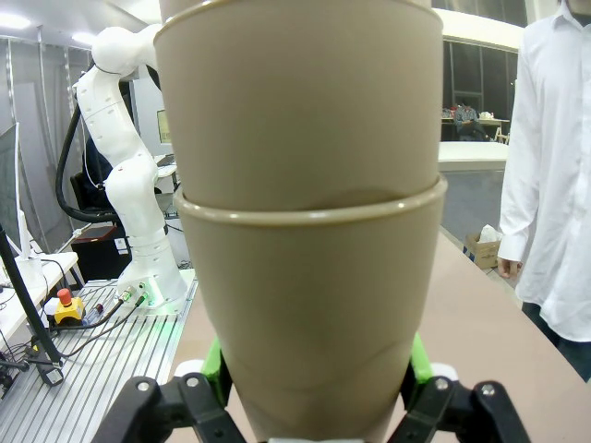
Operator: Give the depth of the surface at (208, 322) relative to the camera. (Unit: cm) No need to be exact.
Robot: 57cm.
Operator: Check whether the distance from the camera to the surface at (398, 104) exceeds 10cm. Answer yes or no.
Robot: No.
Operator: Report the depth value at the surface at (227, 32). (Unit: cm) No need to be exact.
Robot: 5cm.
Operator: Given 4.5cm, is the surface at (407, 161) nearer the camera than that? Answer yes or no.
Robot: No.
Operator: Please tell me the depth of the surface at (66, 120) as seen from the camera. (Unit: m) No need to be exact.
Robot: 3.70m.
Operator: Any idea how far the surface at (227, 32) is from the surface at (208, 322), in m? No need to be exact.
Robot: 0.58m.
